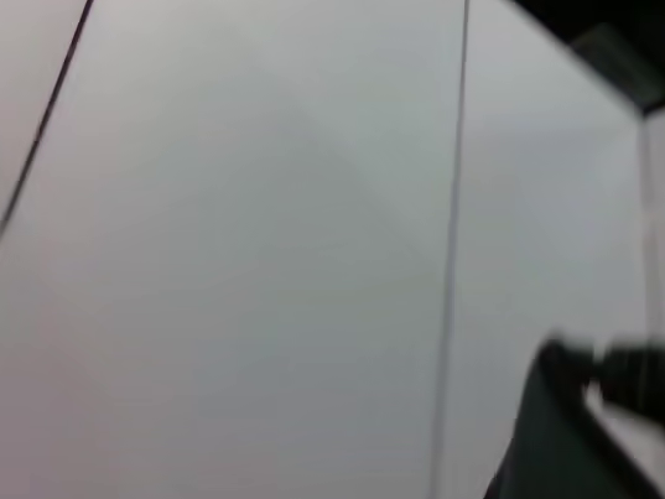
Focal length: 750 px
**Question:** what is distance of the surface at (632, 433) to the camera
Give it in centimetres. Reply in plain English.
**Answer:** The surface at (632, 433) sits 82.6 centimetres from the camera.

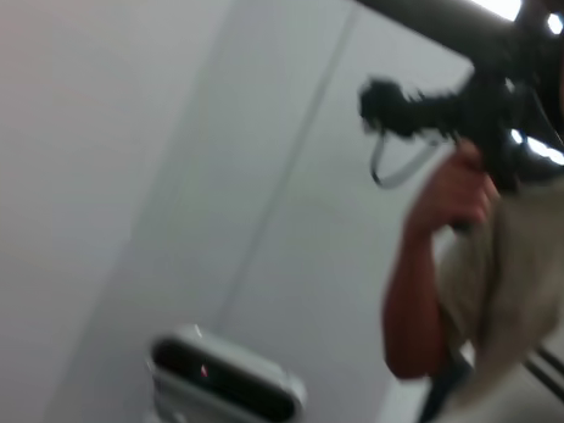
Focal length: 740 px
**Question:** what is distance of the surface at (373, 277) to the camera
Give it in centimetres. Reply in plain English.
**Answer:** The surface at (373, 277) sits 149.2 centimetres from the camera.

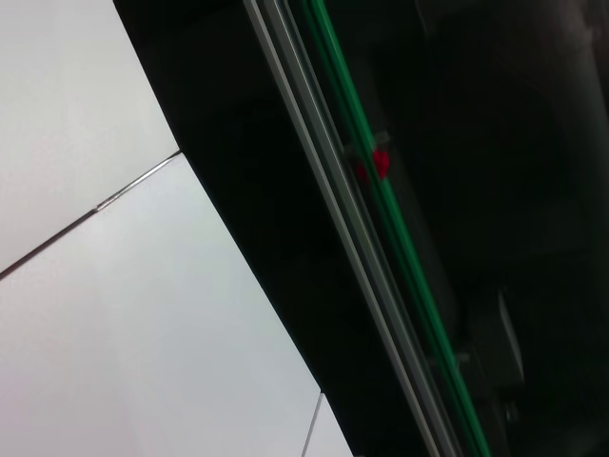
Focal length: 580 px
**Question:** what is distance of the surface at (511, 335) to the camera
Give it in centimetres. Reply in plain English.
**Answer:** The surface at (511, 335) sits 233.9 centimetres from the camera.

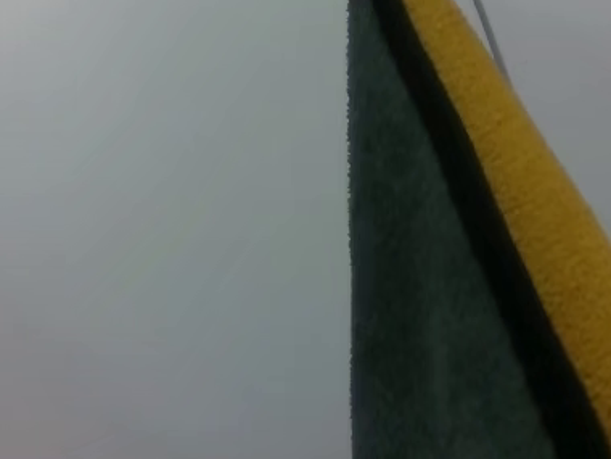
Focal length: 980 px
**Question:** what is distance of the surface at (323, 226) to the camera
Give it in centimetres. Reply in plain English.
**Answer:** The surface at (323, 226) sits 56.9 centimetres from the camera.

